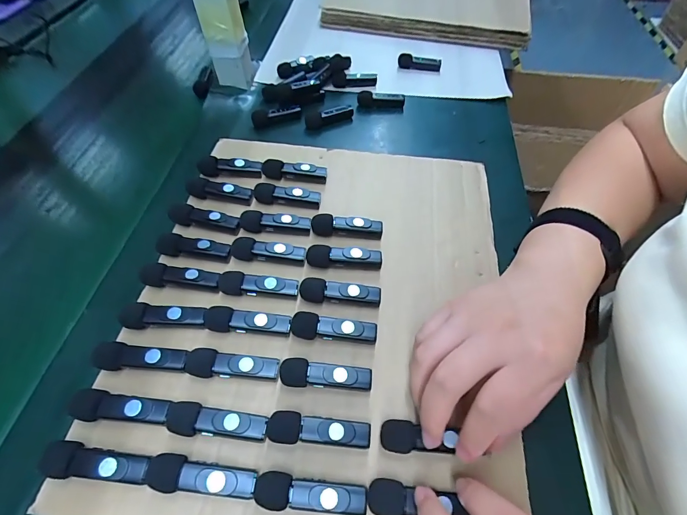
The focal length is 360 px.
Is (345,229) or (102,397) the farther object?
(345,229)

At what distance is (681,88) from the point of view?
0.854 ft

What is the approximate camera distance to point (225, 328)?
0.887 feet

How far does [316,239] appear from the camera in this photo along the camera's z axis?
0.330m

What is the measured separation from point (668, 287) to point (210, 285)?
30.7cm

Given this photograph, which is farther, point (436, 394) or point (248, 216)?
point (248, 216)

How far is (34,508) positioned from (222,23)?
484 millimetres

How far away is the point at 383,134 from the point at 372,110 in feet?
0.184

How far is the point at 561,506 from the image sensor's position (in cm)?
21.7

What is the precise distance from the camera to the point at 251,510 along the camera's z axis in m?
0.212

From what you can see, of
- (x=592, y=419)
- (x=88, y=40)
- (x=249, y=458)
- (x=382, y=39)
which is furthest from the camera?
(x=88, y=40)

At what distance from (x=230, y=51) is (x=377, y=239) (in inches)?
13.09

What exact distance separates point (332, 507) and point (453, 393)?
9.5cm

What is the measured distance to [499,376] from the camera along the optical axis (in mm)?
197

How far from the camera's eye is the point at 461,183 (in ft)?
1.219

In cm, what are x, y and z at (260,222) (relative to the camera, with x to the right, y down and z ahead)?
(-7.5, -3.2, 32.3)

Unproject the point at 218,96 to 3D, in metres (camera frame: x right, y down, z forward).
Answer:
(-0.169, -0.217, 0.480)

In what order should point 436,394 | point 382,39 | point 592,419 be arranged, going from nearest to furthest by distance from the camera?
point 436,394, point 592,419, point 382,39

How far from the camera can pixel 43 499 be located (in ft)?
0.691

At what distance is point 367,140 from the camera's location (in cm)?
45.7

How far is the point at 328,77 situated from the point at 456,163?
0.779 feet

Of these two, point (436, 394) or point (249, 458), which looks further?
point (249, 458)

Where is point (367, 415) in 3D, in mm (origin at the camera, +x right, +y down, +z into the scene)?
(17, 108, 244)
